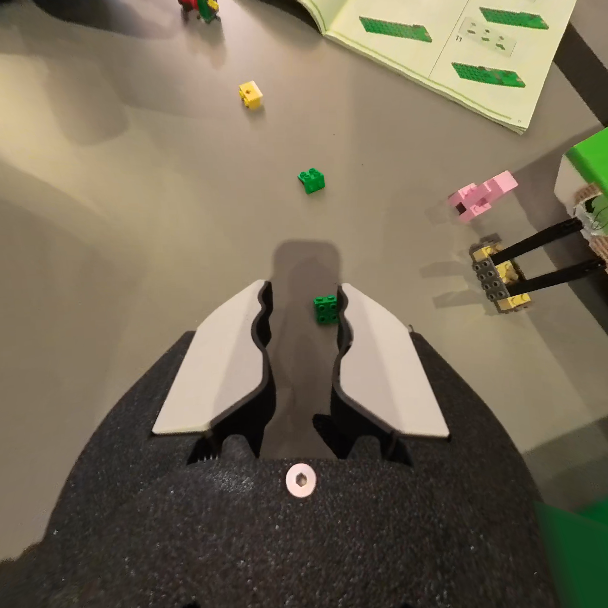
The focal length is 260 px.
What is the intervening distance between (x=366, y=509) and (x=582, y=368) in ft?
0.804

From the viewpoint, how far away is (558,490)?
0.173 meters

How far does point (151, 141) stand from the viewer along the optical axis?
19.9cm

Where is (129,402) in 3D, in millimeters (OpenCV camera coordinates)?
(-46, 26, 68)

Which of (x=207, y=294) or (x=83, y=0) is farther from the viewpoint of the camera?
(x=83, y=0)

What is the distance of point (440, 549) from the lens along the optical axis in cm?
4.1

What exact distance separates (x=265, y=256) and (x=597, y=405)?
0.266m

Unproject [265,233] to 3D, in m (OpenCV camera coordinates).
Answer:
(-0.029, -0.053, 0.193)

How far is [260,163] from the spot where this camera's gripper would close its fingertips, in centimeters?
12.4

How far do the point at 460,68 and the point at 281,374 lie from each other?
0.312 m

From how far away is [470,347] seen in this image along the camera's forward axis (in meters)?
0.188

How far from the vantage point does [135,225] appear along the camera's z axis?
0.611 ft

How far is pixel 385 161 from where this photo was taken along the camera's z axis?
212mm

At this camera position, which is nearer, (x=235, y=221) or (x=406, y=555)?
(x=406, y=555)

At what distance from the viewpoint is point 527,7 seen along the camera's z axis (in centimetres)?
25.3

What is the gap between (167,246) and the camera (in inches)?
7.29

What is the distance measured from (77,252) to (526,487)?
0.827 feet

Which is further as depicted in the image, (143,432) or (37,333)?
(37,333)

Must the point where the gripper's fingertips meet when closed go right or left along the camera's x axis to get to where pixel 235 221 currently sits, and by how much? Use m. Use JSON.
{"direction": "left", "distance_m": 0.052}

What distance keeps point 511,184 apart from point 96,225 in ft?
0.953

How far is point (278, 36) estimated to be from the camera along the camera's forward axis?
0.227m

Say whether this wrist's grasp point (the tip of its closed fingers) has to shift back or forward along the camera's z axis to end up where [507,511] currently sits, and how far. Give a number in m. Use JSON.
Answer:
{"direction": "back", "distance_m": 0.095}

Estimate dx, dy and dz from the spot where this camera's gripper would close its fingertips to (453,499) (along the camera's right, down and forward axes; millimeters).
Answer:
(28, 46, -96)

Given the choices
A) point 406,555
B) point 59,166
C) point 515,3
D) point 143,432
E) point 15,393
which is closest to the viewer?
point 406,555

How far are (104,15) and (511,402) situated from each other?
45.1cm

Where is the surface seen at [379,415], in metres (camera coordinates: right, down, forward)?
(0.019, 0.029, 0.065)

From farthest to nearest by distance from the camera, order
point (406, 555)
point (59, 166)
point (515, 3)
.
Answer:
point (515, 3) > point (59, 166) > point (406, 555)
